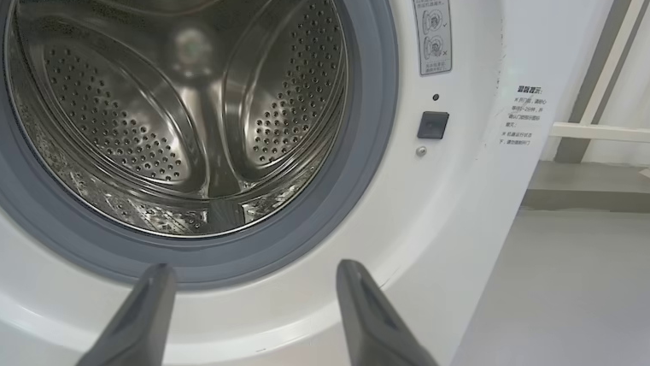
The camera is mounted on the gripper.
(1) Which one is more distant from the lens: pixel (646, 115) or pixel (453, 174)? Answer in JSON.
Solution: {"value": "pixel (646, 115)"}
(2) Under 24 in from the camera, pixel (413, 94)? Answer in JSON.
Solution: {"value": true}
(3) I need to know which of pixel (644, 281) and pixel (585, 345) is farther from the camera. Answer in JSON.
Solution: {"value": "pixel (644, 281)"}
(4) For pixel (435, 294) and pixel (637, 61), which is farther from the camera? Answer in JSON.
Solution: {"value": "pixel (637, 61)"}
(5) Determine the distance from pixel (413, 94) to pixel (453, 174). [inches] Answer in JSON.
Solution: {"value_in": 3.1}
